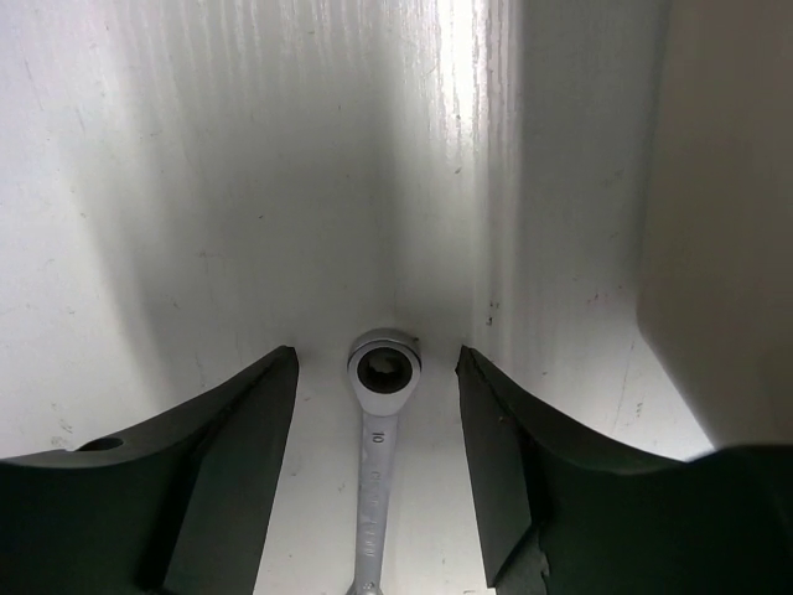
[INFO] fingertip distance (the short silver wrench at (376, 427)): 0.025 m
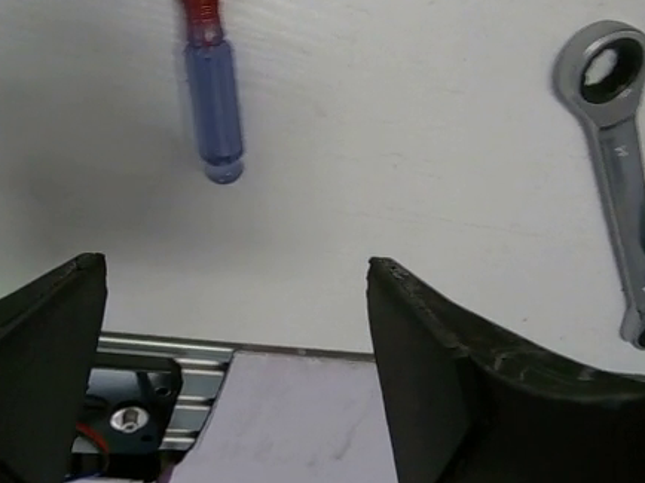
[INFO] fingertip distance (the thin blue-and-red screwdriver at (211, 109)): 0.084 m
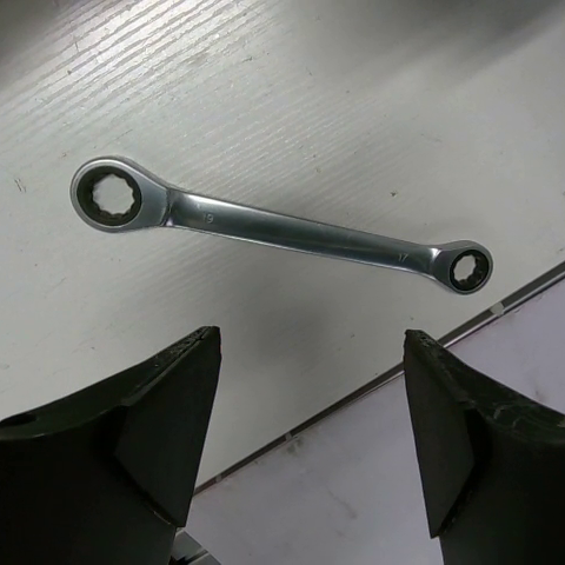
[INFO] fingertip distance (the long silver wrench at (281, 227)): 0.111 m
